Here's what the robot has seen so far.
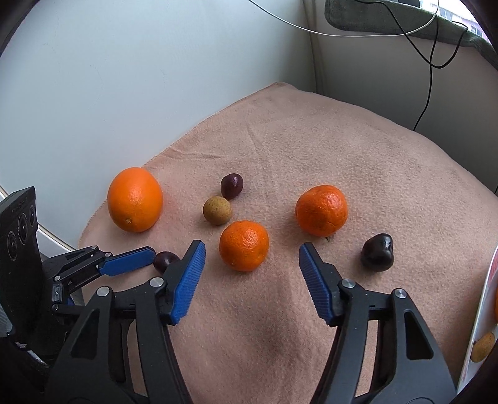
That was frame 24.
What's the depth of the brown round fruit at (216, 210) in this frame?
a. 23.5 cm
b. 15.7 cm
b.

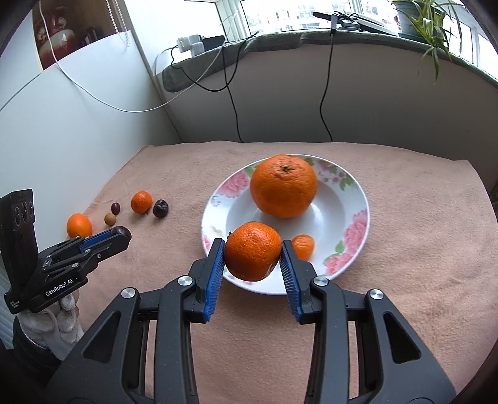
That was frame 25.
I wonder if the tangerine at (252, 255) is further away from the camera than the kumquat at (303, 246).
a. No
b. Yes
a.

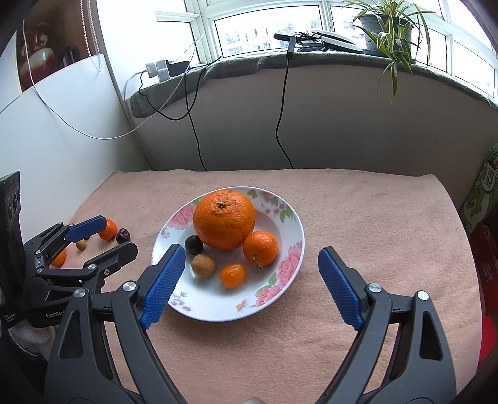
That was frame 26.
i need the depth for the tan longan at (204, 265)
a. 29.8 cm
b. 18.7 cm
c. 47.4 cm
b.

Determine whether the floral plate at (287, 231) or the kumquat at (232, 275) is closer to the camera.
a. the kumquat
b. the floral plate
a.

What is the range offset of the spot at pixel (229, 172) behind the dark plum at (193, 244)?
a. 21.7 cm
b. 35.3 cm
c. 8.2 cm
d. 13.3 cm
d.

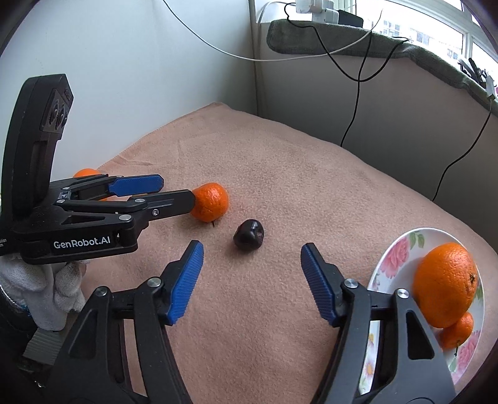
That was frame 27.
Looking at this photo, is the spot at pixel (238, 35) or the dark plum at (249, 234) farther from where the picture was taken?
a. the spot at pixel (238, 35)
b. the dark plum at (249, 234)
a.

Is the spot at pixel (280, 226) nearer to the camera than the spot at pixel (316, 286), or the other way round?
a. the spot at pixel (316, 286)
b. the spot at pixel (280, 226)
a.

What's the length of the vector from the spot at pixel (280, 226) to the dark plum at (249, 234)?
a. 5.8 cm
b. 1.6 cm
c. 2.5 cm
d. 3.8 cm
d.

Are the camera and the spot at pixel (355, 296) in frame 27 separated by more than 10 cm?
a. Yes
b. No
b.

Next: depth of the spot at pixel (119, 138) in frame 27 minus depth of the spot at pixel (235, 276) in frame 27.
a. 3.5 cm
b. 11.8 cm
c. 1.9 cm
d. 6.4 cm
b.

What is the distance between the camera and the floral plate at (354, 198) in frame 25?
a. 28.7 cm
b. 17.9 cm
b.

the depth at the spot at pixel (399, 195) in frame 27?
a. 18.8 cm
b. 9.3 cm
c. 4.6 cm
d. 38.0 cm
a.

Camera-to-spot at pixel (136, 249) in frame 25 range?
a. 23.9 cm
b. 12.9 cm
a.

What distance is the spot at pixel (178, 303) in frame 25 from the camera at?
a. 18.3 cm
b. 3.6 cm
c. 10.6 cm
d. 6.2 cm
d.

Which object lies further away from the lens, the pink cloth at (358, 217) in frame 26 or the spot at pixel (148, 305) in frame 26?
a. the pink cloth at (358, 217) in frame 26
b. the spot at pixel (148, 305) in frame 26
a.

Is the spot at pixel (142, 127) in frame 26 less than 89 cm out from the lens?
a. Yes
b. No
a.

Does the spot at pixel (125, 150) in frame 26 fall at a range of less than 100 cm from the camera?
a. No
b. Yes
b.

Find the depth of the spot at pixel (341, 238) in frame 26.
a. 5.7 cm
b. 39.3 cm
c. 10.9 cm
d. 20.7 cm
d.

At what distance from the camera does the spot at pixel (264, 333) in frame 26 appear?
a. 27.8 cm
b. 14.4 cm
b.

